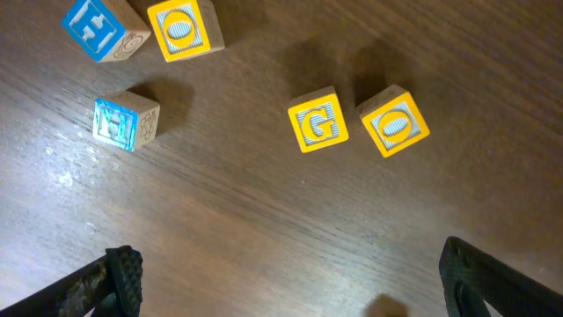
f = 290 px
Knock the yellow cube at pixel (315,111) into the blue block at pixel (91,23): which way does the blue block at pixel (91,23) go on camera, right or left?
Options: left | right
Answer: left
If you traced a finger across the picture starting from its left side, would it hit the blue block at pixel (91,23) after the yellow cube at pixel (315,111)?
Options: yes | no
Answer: no
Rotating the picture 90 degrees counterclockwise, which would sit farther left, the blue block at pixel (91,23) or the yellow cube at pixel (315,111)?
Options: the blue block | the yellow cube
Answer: the blue block
